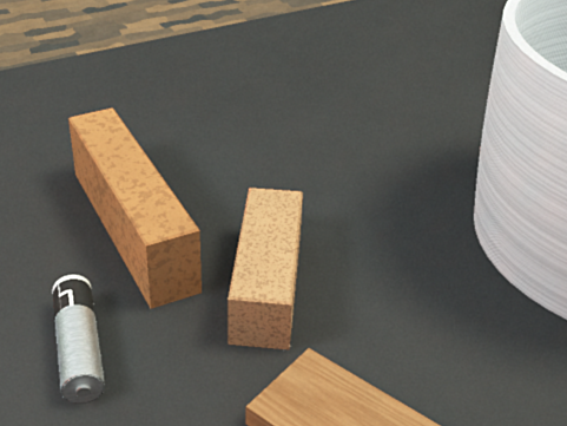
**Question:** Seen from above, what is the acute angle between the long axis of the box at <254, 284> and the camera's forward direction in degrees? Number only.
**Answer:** 3

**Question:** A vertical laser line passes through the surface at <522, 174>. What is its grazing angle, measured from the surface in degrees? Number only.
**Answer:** 2

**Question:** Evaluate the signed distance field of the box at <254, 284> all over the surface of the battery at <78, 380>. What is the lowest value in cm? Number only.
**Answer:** 4.5

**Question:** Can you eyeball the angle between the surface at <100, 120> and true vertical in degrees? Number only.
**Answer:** 90

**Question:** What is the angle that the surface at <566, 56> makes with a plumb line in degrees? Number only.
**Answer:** 1

